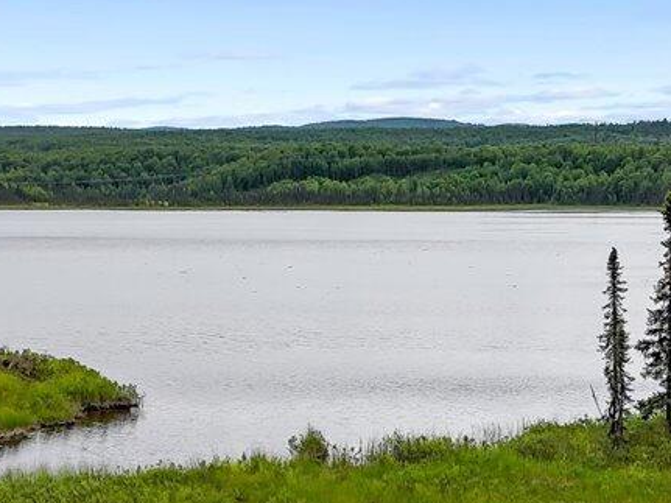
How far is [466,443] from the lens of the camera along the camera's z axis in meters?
33.6

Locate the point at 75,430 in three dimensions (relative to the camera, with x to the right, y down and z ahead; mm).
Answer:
(-8812, 6120, 38879)

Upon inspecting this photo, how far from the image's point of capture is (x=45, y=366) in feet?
150

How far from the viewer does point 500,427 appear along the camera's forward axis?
124 ft

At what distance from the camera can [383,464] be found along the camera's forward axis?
30811 millimetres

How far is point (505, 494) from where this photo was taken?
27711 mm

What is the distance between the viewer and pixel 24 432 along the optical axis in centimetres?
3859

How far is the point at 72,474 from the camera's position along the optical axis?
30.1 metres

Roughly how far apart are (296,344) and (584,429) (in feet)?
82.3

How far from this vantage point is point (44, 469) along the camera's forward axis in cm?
3033

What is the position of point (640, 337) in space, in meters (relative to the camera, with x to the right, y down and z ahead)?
(17.54, 4.94, 64.10)

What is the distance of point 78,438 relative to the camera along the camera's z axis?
37.6 m

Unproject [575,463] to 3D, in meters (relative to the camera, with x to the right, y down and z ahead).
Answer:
(6.62, 5.85, 30.74)
